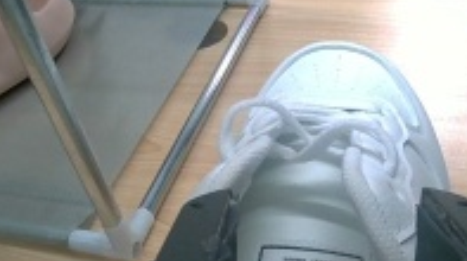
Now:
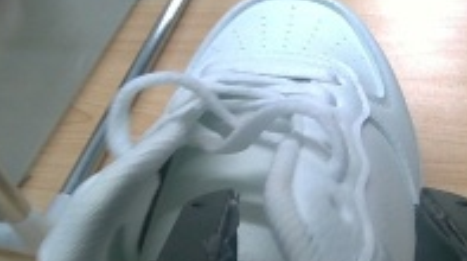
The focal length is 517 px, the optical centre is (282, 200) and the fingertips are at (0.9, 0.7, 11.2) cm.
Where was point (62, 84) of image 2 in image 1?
[135, 119]
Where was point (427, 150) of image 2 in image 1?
[454, 177]
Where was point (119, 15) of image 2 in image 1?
[182, 63]
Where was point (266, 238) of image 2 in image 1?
[331, 229]
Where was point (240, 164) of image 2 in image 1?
[309, 173]
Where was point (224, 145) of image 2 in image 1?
[298, 156]
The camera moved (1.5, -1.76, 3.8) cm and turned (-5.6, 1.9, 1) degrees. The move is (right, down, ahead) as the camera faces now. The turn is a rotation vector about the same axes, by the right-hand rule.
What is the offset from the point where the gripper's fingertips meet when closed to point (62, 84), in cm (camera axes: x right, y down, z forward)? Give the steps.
Same point in image 1: (135, 119)
Lens distortion: small
Without the rotation = (135, 119) rotated by (5.6, -1.9, -1) degrees = (111, 68)
Parallax in x = 111 - 62 = 49 px
Pixels from centre = 111 - 282 = -171 px
Depth = (focal length × move right - pixels from centre × move ahead) / parallax = (517 × 1.5 - (-171) × 3.8) / 49 = (775.5 - (-649.8)) / 49 = 1425.3 / 49 = 29.1 cm
Right of the camera = (x - centre x) × depth / focal length = (62 - 282) × 29.1 / 517 = -12.4 cm
Down from the camera = (y - centre y) × depth / focal length = (84 - 200) × 29.1 / 517 = -6.5 cm
Offset = (right, down, depth) - fingertips = (-12.4, -6.5, 29.1) - (0.9, 0.7, 11.2) = (-13.3, -7.2, 17.9) cm
Between the fingers? no
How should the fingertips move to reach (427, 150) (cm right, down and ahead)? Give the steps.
Same point in image 1: (454, 177)
Lens distortion: small
Without the rotation = (454, 177) rotated by (5.6, -1.9, -1) degrees = (436, 124)
Parallax in y = 124 - 150 = -26 px
Pixels from centre = 124 - 200 = -76 px
Depth = (focal length × move down - pixels from centre × move ahead) / parallax = (517 × (-1.76) - (-76) × 3.8) / (-26) = (-909.92 - (-288.8)) / (-26) = -621.12 / (-26) = 23.9 cm
Right of the camera = (x - centre x) × depth / focal length = (427 - 282) × 23.9 / 517 = 6.7 cm
Down from the camera = (y - centre y) × depth / focal length = (150 - 200) × 23.9 / 517 = -2.3 cm
Offset = (right, down, depth) - fingertips = (6.7, -2.3, 23.9) - (0.9, 0.7, 11.2) = (5.8, -3.0, 12.7) cm
Between the fingers? no
